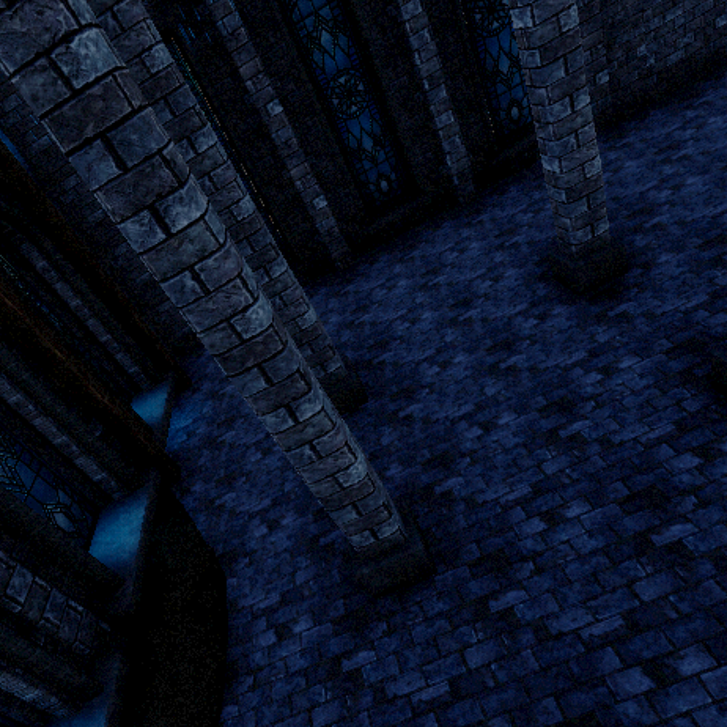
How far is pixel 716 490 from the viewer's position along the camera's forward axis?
4.69m

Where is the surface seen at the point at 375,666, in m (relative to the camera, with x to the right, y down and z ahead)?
(0.10, 2.82, 4.51)

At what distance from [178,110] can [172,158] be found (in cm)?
297

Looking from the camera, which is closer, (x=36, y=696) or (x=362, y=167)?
(x=36, y=696)

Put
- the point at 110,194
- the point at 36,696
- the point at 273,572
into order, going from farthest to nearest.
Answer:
1. the point at 273,572
2. the point at 36,696
3. the point at 110,194

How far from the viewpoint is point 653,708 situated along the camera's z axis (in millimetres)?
3621

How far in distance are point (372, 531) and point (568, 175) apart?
16.3 ft

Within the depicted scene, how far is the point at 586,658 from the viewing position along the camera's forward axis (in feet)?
13.1

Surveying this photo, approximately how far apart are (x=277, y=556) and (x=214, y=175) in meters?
4.52

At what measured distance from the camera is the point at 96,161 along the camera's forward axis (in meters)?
2.68

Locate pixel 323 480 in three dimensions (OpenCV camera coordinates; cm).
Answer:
(-35, 100, 415)

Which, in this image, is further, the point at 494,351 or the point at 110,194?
the point at 494,351

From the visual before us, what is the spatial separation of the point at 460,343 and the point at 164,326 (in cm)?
706

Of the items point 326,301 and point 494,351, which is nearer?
point 494,351

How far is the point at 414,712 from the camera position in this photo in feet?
13.5

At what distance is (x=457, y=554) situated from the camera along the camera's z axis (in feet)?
16.7

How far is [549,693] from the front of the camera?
3.90 metres

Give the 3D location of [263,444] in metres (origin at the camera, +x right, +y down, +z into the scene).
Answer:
(-1.61, 1.31, 7.81)

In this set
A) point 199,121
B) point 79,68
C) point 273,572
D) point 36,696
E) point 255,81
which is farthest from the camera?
point 255,81

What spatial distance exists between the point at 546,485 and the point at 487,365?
2201 mm

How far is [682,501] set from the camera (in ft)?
15.5

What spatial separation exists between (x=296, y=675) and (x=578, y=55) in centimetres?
717

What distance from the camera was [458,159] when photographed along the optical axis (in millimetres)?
11049
